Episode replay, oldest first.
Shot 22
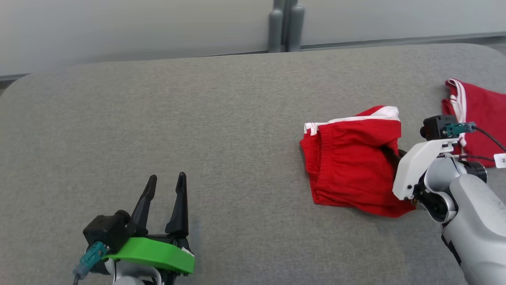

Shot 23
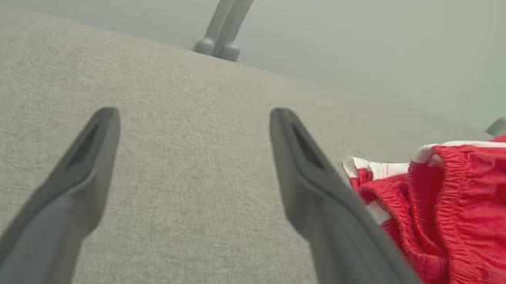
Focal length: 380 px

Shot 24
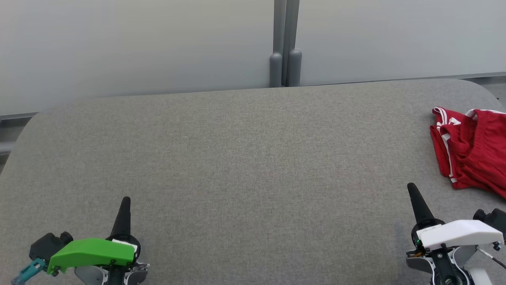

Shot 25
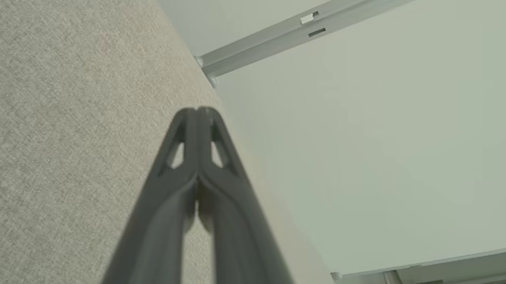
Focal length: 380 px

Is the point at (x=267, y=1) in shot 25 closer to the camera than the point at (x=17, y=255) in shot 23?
no

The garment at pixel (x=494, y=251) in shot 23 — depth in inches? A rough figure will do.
roughly 11 inches

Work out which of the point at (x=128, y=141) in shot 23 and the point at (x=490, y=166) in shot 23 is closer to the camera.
the point at (x=128, y=141) in shot 23

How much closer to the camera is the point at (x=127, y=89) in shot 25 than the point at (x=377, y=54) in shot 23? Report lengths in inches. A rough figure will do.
26 inches

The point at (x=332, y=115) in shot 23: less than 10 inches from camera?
no

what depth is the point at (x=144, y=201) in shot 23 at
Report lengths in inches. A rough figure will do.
roughly 9 inches

